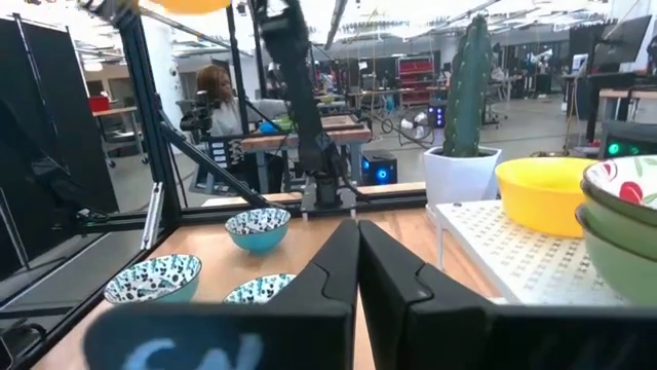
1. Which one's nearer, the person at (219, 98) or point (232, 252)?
point (232, 252)
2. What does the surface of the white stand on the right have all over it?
Small holes or dots
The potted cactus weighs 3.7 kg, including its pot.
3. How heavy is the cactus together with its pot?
3.7 kg
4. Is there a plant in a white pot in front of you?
Yes, there is.
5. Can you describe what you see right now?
My dark gripper is over a wooden table with several bowls and a potted cactus, in a large workshop-like room where a person sits in the background.
